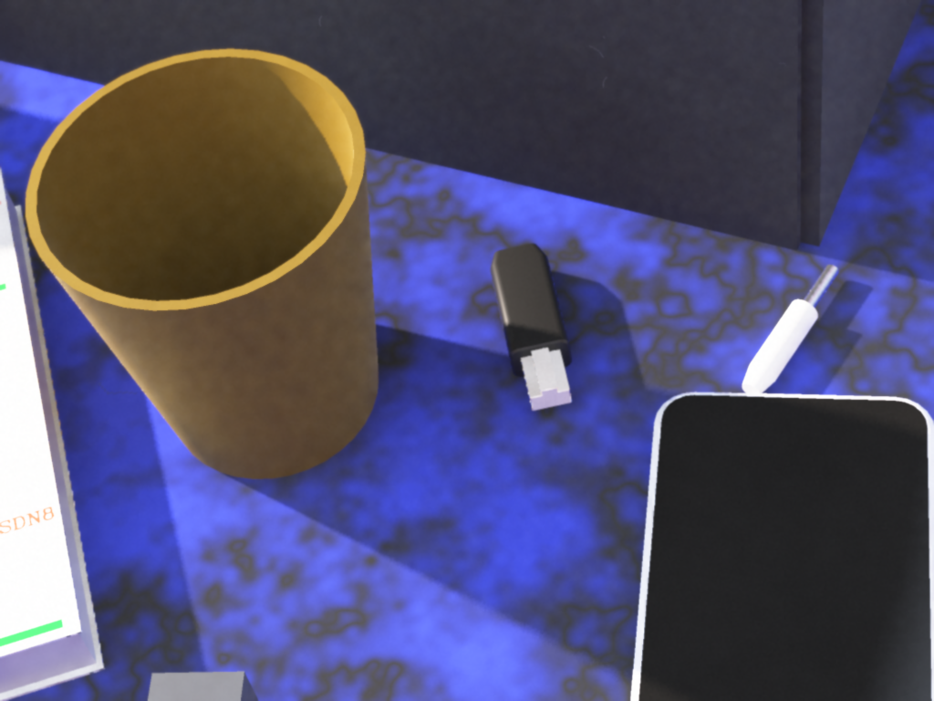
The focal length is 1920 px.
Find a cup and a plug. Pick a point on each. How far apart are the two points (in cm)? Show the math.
Cup: at (213, 220), depth: about 56.6 cm
Plug: at (533, 323), depth: about 56.4 cm
Difference in the image plane: about 9.9 cm
Depth difference = 56.6 - 56.4 = 0.2 cm
Straight-line distance = sqrt(difference in the image plane^2 + depth difference^2) = sqrt(9.9^2 + 0.2^2) = 9.9 cm
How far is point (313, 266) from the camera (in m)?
0.484
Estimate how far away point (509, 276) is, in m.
0.575
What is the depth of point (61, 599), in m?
0.519
